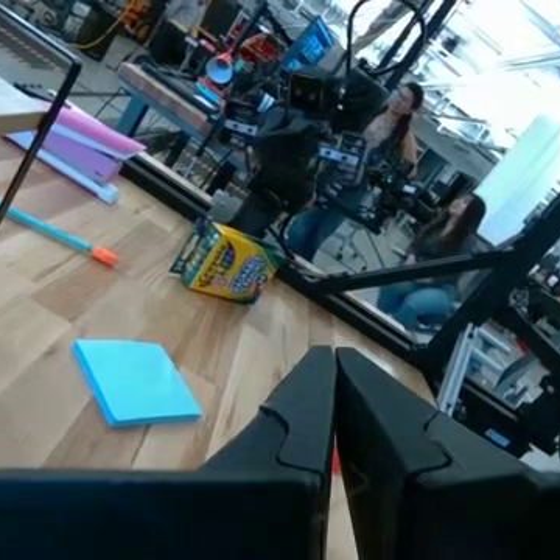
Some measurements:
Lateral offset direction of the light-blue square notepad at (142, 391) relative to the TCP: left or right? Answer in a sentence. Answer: Measured against the claw, the light-blue square notepad at (142, 391) lies left.
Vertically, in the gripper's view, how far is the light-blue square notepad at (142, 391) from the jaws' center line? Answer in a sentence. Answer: The vertical component of the light-blue square notepad at (142, 391)'s offset from the gripper axis, in the wrist image, is 13.9 cm down.
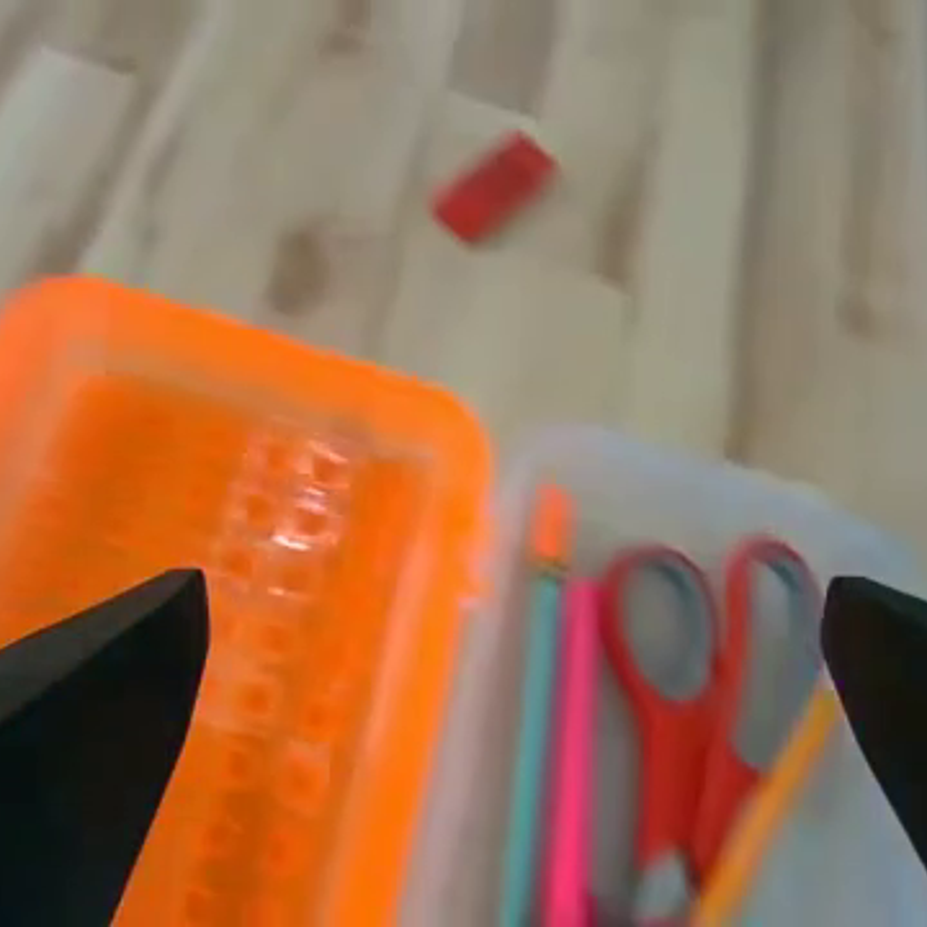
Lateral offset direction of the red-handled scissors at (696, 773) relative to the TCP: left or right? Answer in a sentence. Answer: Measured against the claw, the red-handled scissors at (696, 773) lies right.
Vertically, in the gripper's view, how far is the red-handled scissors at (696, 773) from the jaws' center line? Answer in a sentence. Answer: The vertical component of the red-handled scissors at (696, 773)'s offset from the gripper axis, in the wrist image, is 10.5 cm down.
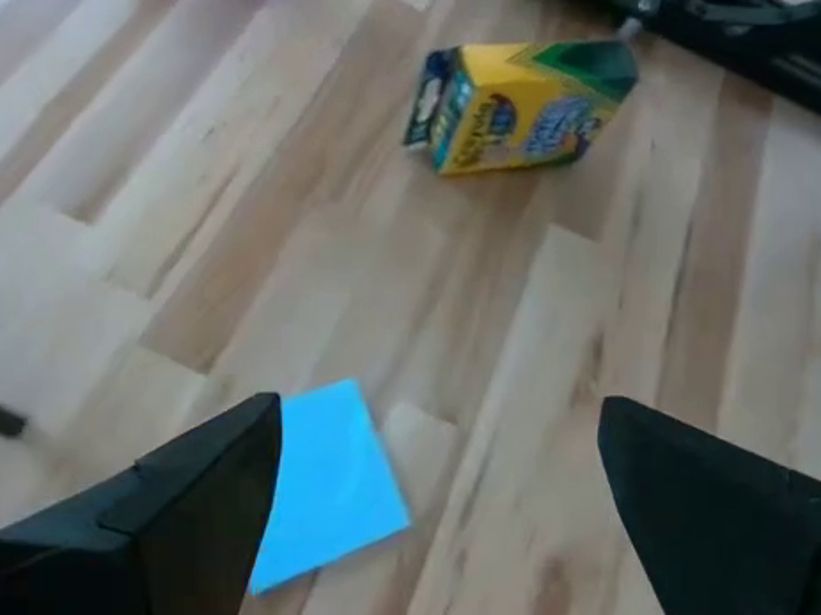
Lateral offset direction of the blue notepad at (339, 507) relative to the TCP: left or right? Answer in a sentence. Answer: Measured against the claw, the blue notepad at (339, 507) lies left.
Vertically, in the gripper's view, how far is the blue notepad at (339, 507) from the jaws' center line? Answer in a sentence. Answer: The vertical component of the blue notepad at (339, 507)'s offset from the gripper axis, in the wrist image, is 11.4 cm down.
